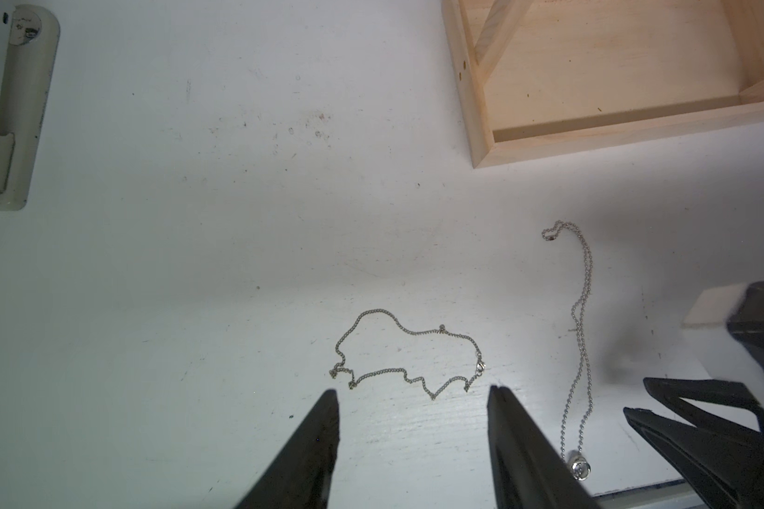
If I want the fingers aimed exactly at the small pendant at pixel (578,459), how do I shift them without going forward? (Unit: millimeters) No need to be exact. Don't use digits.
one hundred twenty-five millimetres right and one hundred seventy-six millimetres down
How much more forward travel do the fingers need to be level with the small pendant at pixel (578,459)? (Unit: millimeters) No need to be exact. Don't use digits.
seventy-nine millimetres
